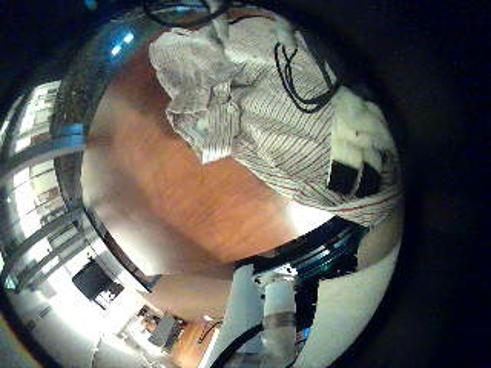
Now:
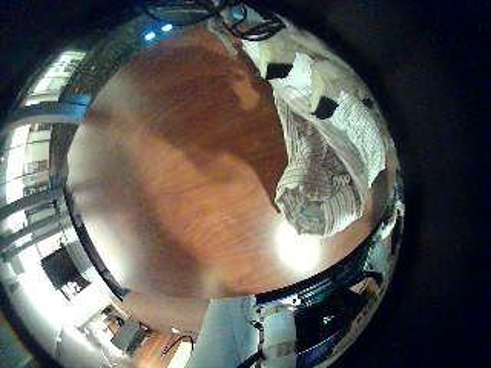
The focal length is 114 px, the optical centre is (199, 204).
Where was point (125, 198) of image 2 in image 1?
[133, 203]
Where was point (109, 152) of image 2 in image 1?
[115, 175]
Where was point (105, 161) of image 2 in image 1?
[114, 181]
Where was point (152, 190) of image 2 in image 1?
[148, 194]
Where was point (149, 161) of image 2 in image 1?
[141, 177]
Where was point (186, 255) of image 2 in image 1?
[179, 233]
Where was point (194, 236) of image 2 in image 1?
[179, 219]
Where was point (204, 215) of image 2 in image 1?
[180, 203]
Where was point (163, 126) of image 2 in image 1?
[142, 153]
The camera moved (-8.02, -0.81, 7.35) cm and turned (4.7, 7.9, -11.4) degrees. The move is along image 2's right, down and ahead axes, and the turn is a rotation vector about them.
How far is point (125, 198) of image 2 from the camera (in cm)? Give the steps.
In image 1: (133, 203)
Lens distortion: too large to triangulate
Depth by eye ≈ 19.7 cm
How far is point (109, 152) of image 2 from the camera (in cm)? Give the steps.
In image 1: (115, 175)
Lens distortion: too large to triangulate
Depth by eye ≈ 18.4 cm
